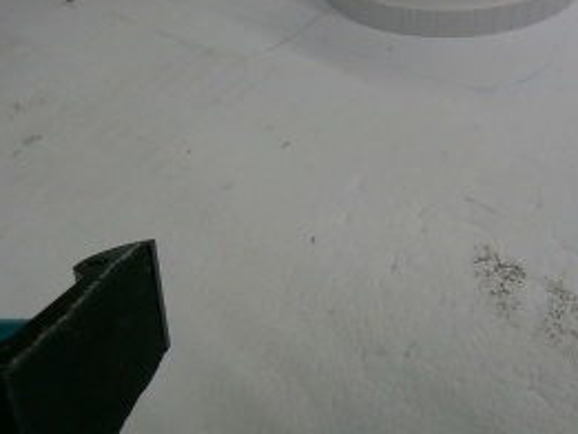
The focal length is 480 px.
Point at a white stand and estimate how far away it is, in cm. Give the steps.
Location: (439, 5)
Edge pixels: (333, 5), (568, 5)
Size in pixels = 568 - 333 = 235 px
Physical size ≈ 13.1 cm
Distance = focal length * physical size / size in pixels = 480 * 13.1 / 235 = 26.8 cm
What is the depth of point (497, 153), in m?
0.202
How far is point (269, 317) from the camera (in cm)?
16.3
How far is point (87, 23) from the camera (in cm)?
30.0
